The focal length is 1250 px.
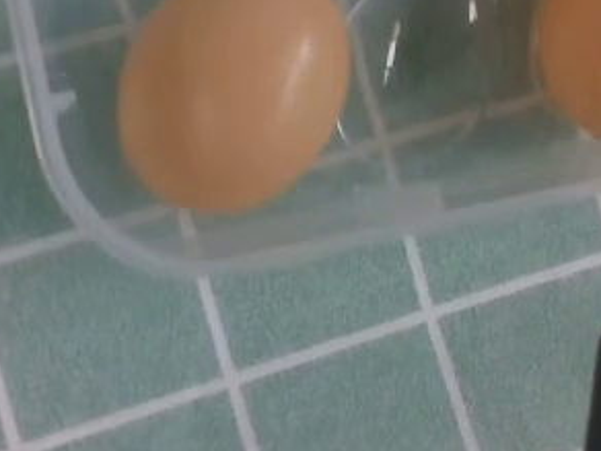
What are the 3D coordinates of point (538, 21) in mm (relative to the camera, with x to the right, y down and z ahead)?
(53, -46, 282)

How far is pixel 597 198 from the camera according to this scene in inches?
11.66

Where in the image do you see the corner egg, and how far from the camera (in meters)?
(237, 83), 0.236 meters

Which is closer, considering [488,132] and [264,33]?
[264,33]

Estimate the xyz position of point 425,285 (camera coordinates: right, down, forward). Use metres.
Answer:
(0.028, 0.013, 0.287)

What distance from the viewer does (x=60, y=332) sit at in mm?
270

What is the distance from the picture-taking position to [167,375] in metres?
0.27

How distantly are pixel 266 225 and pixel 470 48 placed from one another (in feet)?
0.20

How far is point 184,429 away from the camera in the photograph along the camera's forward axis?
27.5 cm

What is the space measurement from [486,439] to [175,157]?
0.10 metres

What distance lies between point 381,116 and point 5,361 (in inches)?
3.87

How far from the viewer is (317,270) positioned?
0.925ft

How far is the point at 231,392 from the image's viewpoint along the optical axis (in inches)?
10.92

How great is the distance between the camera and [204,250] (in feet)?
0.90

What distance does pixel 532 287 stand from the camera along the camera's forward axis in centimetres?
29.1

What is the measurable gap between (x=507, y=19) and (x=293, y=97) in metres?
0.07
